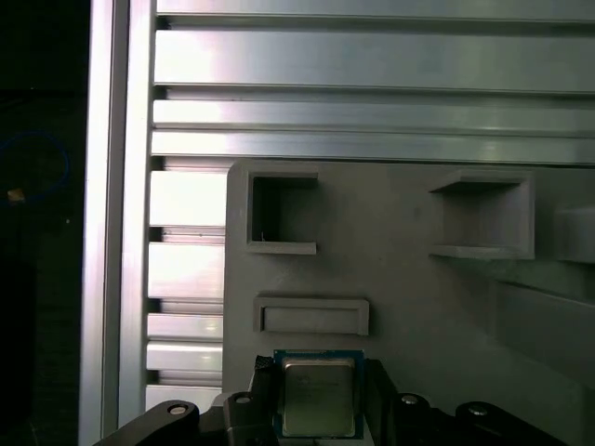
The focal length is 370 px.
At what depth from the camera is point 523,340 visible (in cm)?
16.8

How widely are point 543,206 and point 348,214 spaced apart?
105 millimetres

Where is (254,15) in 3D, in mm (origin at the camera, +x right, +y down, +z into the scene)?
(-25, -119, 205)

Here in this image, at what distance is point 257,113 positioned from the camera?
205mm

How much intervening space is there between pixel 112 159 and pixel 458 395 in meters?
0.229

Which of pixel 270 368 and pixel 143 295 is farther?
pixel 143 295

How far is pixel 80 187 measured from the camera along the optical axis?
1061mm

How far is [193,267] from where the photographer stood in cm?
20.3

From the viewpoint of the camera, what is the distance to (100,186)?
0.669ft

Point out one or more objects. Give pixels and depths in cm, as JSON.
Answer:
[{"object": "cpu", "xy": [318, 399], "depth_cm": 14.4}, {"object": "fixture plate", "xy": [400, 297], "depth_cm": 19.5}]

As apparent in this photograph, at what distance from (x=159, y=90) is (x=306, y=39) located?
8.8 cm

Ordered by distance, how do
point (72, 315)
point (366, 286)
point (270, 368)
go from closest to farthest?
1. point (270, 368)
2. point (366, 286)
3. point (72, 315)

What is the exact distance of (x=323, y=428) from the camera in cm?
14.4

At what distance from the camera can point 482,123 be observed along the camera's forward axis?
20.3cm

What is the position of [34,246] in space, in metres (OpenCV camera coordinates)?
(-0.767, 0.056, 1.059)

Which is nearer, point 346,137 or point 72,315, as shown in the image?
point 346,137

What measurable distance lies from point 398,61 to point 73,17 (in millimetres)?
1230

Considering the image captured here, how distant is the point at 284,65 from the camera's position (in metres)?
0.204
